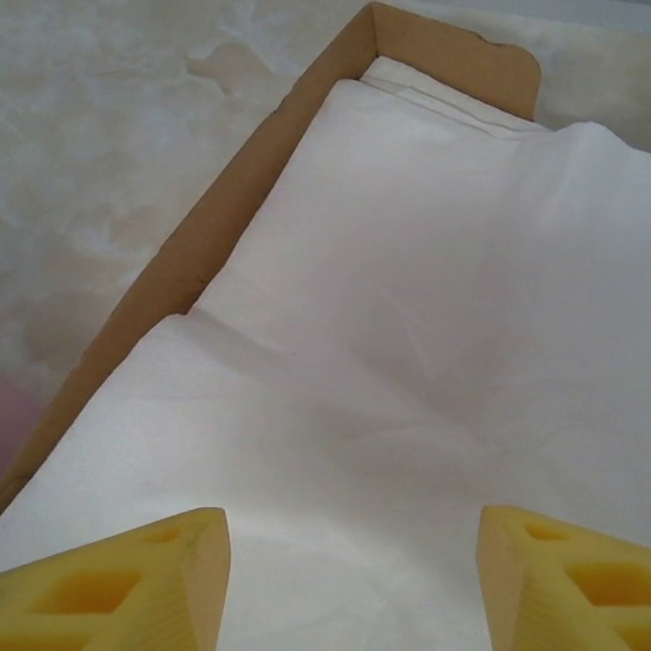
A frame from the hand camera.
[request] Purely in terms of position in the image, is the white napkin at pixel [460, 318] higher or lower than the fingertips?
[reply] higher
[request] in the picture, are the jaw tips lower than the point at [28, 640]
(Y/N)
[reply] N
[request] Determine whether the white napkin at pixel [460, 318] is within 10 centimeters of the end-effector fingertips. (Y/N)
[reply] Y
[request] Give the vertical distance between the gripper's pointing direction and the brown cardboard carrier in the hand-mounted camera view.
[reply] up by 7.2 centimeters
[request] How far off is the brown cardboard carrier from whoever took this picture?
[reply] about 17.5 centimeters
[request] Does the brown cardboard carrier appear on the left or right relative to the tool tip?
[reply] right
